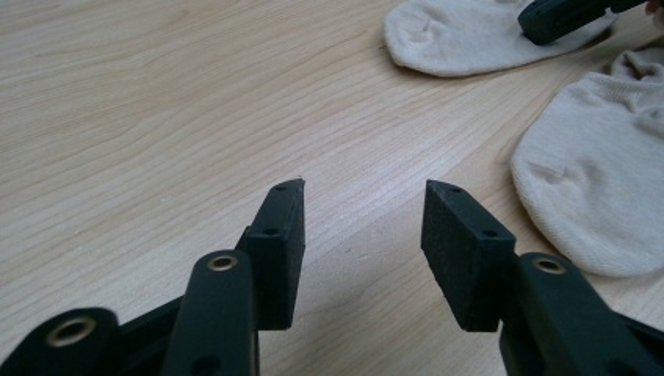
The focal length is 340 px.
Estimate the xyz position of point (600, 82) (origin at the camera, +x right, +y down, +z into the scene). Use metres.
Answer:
(0.151, -0.060, 0.189)

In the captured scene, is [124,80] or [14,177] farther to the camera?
[124,80]

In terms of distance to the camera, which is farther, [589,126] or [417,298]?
[589,126]

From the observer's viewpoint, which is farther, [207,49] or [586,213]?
[207,49]

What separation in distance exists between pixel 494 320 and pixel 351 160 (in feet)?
0.36

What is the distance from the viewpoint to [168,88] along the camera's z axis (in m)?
0.20

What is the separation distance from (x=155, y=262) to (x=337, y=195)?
0.08 metres

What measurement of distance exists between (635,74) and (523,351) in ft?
0.71

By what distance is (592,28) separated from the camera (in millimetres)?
234

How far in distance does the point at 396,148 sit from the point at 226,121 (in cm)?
9.4

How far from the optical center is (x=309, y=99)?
0.20 meters

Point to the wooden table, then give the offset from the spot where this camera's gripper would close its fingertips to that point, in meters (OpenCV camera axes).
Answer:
[158,118], offset (-0.106, -0.047, 0.076)

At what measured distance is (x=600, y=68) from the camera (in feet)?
0.70

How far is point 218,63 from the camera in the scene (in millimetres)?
216

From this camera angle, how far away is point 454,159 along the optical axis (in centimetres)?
17.3

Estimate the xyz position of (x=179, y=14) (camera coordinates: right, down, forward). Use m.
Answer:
(-0.112, -0.127, 0.247)

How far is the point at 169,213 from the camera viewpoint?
0.15 metres

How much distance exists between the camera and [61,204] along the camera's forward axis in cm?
15.8
